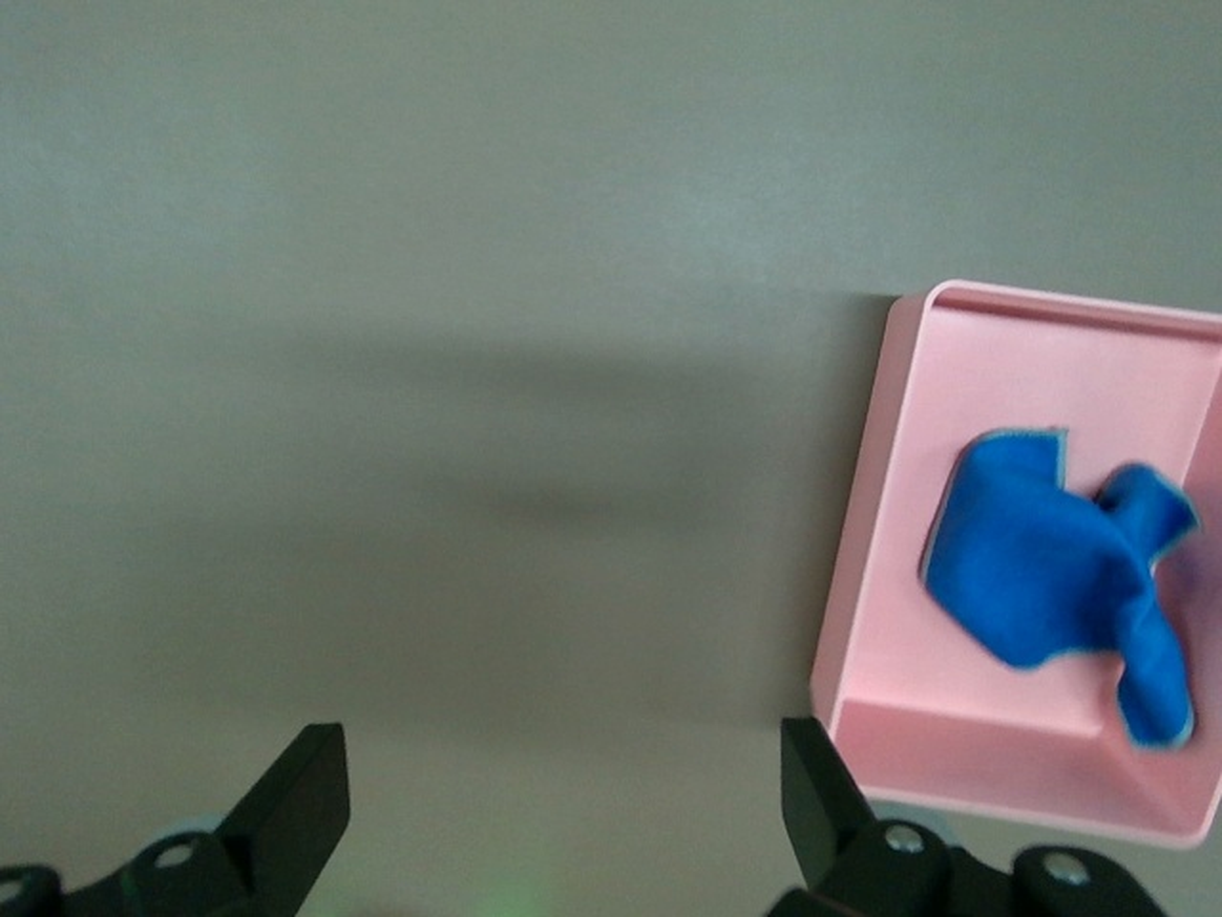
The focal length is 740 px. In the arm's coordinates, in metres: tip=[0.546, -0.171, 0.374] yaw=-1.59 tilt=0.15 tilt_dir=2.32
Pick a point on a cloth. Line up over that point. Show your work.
Cloth: pixel (1051, 574)
Going straight down, the gripper lands at: (650, 429)
Error right in the image ≈ 0.270 m
Error up in the image ≈ -0.092 m
Image right, in the arm's axes = (cos(yaw), sin(yaw)) = (cos(-1.59), sin(-1.59)) = (-0.019, -1.000)
Image up, in the arm's axes = (-sin(yaw), cos(yaw)) = (1.000, -0.019)
Move = error right × image right + error up × image up = 0.270 × (-0.019, -1.000) + (-0.092) × (1.000, -0.019) = (-0.097, -0.268) m
Target = tip + move = (0.546, -0.171) + (-0.097, -0.268) = (0.449, -0.439) m
Length of the move = √((-0.097)² + (-0.268)²) = 0.285 m
Already lined up (within 0.02 m)? 0.285 ≥ 0.02, so no
